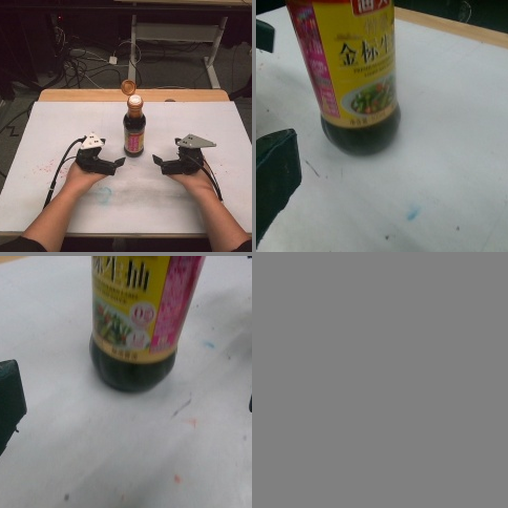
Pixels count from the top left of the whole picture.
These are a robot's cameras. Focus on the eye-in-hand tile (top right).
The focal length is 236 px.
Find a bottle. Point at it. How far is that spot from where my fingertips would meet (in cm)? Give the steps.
Where the fingertips would meet: at (413, 143), depth ≈ 11.2 cm
Bottle: at (354, 81), depth ≈ 14.5 cm
Ahead = object depth − fingertip depth = 14.5 − 11.2 = 3.3 cm
Right of the fingertips ≈ -3.3 cm
Down from the fingertips ≈ -3.6 cm
Straight-line distance = √(ahead² + right² + down²) = √(3.3² + (-3.3)² + (-3.6)²) = 5.9 cm
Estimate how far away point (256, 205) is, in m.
0.06
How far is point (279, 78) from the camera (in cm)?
28.3
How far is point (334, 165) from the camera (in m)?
0.19
